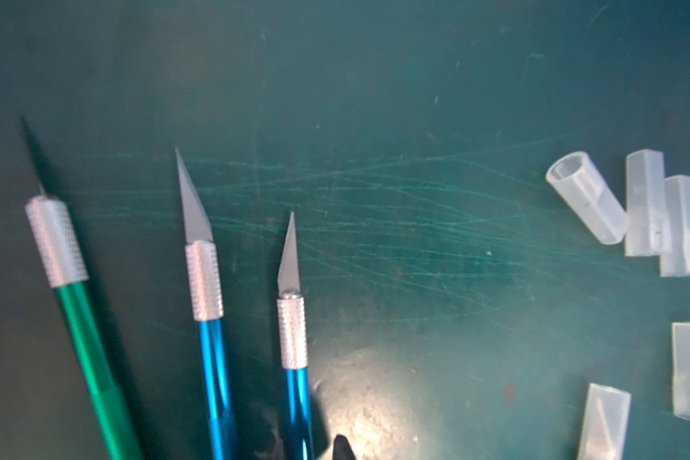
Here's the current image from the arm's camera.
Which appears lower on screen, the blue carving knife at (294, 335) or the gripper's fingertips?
In the picture, the gripper's fingertips appear lower than the blue carving knife at (294, 335).
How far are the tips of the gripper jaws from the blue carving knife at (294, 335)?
Straight-line range from the fingertips to the blue carving knife at (294, 335): 3.2 cm.
